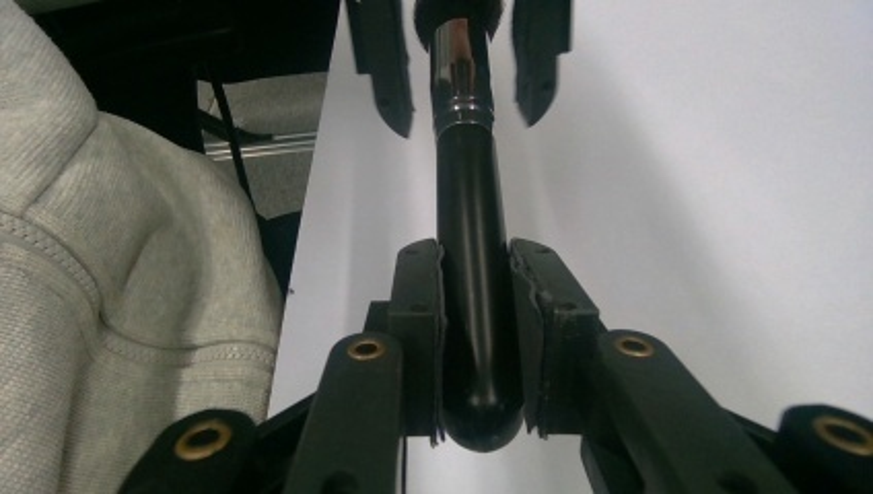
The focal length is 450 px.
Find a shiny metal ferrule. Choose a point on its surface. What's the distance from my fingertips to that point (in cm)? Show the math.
Where the fingertips would meet: at (471, 272), depth ≈ 11.2 cm
Shiny metal ferrule: at (462, 99), depth ≈ 12.2 cm
Ahead = object depth - fingertip depth = 12.2 - 11.2 = 1.0 cm
Right of the fingertips ≈ -0.2 cm
Down from the fingertips ≈ -4.7 cm
Total distance = √(ahead² + right² + down²) = √(1.0² + (-0.2)² + (-4.7)²) = 4.8 cm
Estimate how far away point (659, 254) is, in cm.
20.1
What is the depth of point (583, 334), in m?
0.073
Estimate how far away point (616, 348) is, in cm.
6.9
